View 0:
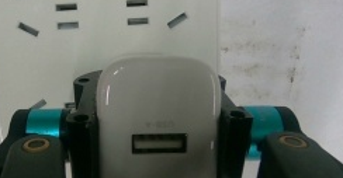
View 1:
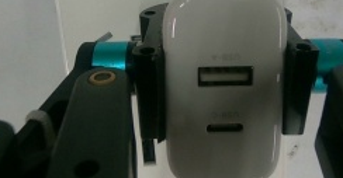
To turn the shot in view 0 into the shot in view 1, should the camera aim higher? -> no
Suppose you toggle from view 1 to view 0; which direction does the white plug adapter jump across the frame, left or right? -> left
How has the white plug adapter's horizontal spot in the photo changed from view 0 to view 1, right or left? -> right
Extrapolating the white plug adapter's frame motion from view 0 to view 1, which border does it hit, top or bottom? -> top
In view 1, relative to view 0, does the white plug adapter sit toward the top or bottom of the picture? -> top
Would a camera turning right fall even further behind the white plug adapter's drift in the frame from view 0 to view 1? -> no
